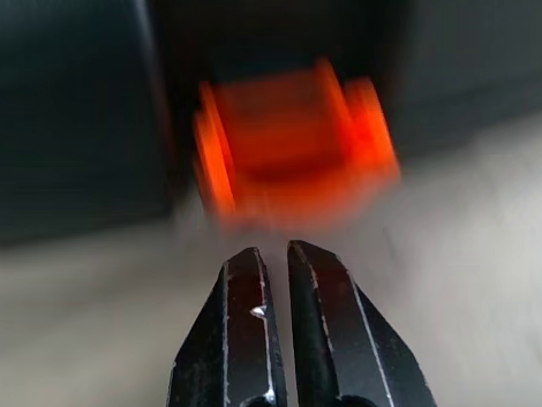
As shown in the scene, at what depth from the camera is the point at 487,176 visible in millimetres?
116

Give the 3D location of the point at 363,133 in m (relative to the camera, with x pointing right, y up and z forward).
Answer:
(0.016, 0.012, 0.080)

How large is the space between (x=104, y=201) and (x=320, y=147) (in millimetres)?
40

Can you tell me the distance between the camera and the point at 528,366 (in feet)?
0.311

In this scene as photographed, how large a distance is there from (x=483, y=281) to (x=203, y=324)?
66 mm

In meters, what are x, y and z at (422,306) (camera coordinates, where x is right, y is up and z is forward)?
(0.032, -0.022, 0.098)

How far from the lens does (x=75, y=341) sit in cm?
8.7

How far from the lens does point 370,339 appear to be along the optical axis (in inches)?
2.64

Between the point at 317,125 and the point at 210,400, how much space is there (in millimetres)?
47

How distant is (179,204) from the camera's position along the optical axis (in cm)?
9.2

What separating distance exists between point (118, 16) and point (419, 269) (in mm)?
79

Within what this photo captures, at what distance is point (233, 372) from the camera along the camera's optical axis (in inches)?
2.40

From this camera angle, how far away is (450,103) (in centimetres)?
9.9

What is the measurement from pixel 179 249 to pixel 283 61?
4.4 centimetres

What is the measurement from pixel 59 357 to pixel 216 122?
5.5 cm

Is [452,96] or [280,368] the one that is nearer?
[280,368]

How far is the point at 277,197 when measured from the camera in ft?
0.252

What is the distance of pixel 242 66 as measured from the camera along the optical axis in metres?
0.078

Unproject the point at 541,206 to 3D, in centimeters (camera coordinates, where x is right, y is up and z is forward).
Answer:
(6.4, -0.1, 11.3)

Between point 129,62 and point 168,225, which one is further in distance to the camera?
point 168,225
